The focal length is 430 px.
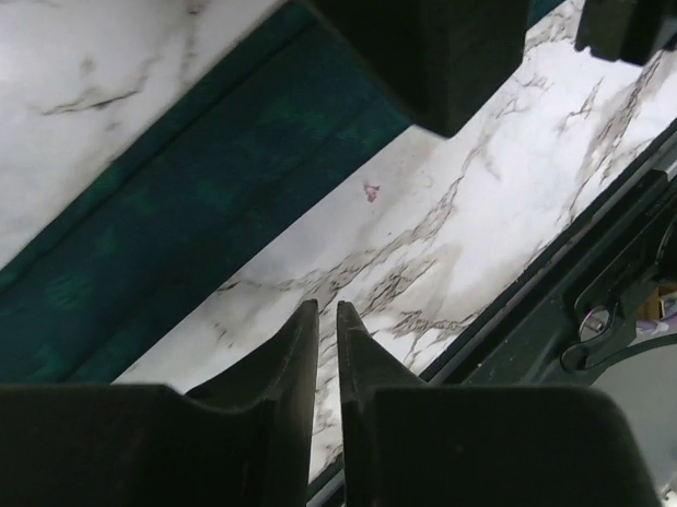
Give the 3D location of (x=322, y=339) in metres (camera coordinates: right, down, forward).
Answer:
(-0.007, 0.038, 0.191)

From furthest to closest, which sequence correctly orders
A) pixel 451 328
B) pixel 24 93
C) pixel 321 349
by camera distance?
pixel 451 328 > pixel 321 349 > pixel 24 93

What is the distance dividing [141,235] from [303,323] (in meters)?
0.06

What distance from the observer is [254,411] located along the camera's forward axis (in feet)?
0.18

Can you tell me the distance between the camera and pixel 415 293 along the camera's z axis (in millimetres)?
208

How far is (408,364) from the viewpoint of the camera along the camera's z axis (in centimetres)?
22.6

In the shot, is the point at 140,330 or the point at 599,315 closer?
the point at 140,330

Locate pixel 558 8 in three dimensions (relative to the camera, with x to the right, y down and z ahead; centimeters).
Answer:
(9.6, -10.7, 18.5)

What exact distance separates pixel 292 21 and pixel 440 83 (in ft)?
0.31

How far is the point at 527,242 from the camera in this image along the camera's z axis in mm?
235

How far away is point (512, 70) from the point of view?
67 millimetres

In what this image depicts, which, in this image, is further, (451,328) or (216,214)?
(451,328)

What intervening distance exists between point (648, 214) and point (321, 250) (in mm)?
241

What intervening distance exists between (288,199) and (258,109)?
32 millimetres

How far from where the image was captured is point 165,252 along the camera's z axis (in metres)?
0.14

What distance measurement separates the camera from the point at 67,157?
121mm

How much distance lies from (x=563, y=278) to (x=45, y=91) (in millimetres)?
278

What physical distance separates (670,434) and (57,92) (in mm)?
663

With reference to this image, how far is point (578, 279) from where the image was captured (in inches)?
10.83

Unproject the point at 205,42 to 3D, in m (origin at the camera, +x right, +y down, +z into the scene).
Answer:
(-0.039, -0.063, 0.127)

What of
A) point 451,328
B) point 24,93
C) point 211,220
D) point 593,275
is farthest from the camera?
point 593,275

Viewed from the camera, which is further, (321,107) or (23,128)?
(321,107)

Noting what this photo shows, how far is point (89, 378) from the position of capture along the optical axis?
140mm
